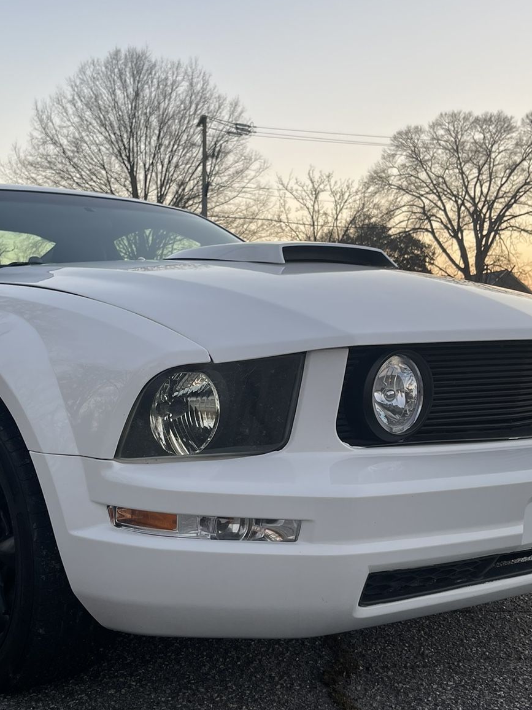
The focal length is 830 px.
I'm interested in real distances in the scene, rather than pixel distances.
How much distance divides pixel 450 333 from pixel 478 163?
47.0 meters

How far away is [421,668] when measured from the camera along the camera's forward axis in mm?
2191

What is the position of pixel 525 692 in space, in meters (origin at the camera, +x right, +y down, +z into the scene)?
(0.64, 0.83, 2.08)

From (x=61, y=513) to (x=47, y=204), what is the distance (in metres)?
1.72

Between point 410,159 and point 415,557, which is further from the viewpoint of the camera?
point 410,159

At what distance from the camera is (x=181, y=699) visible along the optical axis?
6.52ft

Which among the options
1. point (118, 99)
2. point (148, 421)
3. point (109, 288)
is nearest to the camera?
point (148, 421)

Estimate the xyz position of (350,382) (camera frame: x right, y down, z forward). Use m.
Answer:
(0.18, 0.06, 1.77)

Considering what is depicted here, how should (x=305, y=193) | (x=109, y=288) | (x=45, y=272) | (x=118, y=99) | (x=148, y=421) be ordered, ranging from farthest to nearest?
1. (x=305, y=193)
2. (x=118, y=99)
3. (x=45, y=272)
4. (x=109, y=288)
5. (x=148, y=421)

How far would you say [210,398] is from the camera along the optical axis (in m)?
1.67

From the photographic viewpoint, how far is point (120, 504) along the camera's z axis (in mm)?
1644

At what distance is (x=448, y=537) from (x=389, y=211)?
43.1 m

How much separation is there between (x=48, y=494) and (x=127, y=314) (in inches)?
16.7

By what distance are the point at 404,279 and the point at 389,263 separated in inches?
20.2

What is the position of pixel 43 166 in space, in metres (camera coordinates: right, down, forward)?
(-7.81, -6.63, 28.65)

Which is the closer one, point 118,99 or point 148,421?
point 148,421

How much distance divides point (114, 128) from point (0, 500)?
29365 millimetres

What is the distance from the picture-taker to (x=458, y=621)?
2.53 m

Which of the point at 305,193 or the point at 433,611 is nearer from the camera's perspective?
the point at 433,611

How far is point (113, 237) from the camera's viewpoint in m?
3.05

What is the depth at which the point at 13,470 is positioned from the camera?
71.7 inches

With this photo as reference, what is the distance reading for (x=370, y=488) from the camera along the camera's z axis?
5.35 ft

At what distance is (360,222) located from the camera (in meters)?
41.0
